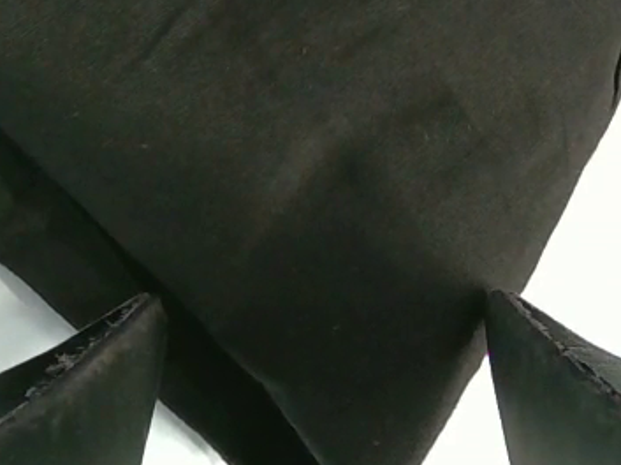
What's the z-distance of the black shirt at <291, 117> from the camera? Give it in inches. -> 5.3 inches
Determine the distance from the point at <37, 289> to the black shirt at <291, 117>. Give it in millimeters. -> 65 millimeters
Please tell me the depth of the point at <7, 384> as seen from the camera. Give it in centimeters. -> 9.5 centimeters
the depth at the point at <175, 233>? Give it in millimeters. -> 134 millimeters
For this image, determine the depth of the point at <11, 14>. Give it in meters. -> 0.122 meters
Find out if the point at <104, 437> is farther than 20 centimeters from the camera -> No
